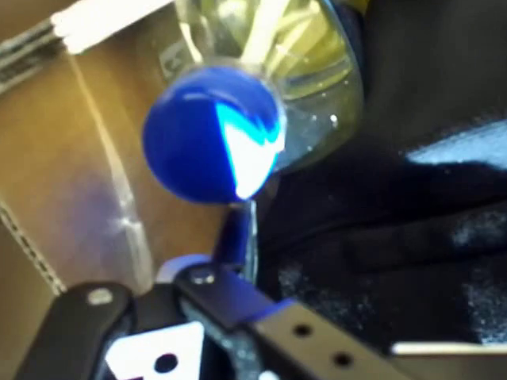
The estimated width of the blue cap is three centimetres.
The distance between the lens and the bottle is thirteen centimetres.
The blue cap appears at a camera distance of thirteen centimetres.
